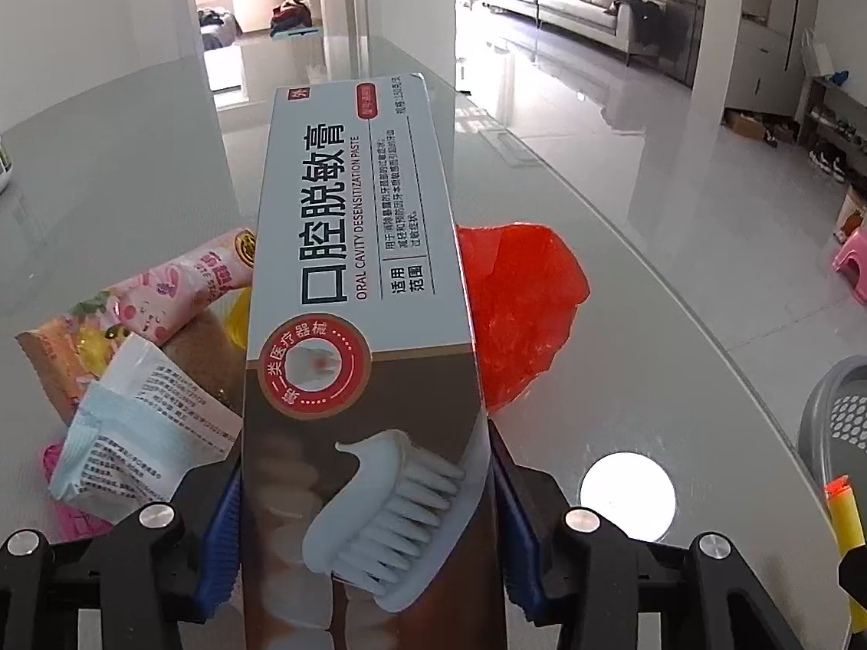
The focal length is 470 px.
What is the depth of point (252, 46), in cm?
85.3
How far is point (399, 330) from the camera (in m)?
0.10
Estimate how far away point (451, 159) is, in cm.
39.1
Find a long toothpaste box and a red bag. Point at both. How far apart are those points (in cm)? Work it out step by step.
Long toothpaste box: pixel (372, 586), depth ≈ 7.8 cm
Red bag: pixel (525, 282), depth ≈ 15.8 cm
Offset in the image plane ≈ 8.2 cm
Depth offset = 15.8 − 7.8 = 8.0 cm
Total distance = √(offset in the image plane² + depth offset²) = √(8.2² + 8.0²) = 11.5 cm
